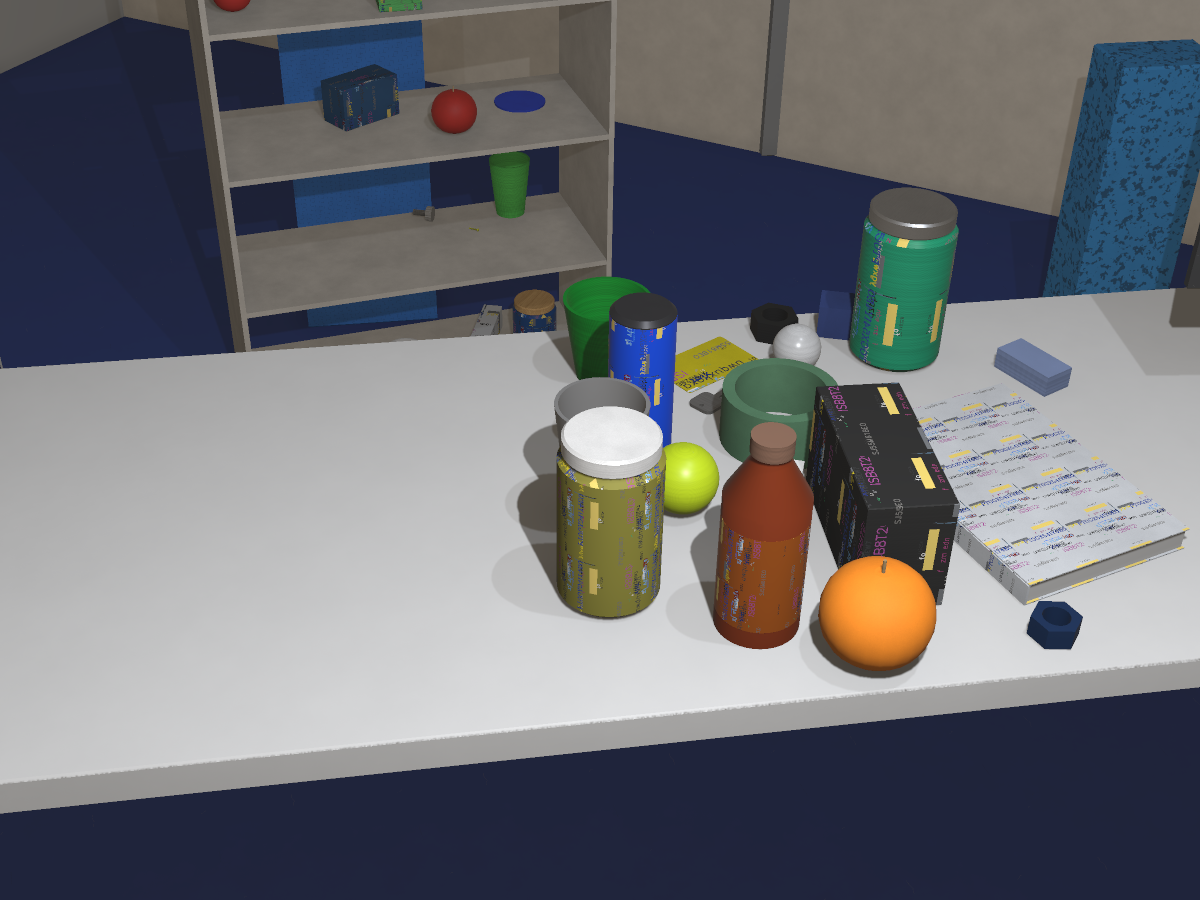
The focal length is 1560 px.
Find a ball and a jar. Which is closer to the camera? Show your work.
Ball: pixel (689, 478), depth ≈ 117.9 cm
Jar: pixel (903, 279), depth ≈ 132.8 cm
Depths: 117.9 < 132.8
Closer to the camera: ball
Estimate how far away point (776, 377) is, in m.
1.313
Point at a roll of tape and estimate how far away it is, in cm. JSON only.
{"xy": [769, 395], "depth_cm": 132.4}
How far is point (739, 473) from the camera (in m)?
1.039
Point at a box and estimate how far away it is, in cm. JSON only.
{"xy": [880, 481], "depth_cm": 109.8}
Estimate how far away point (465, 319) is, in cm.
321.3
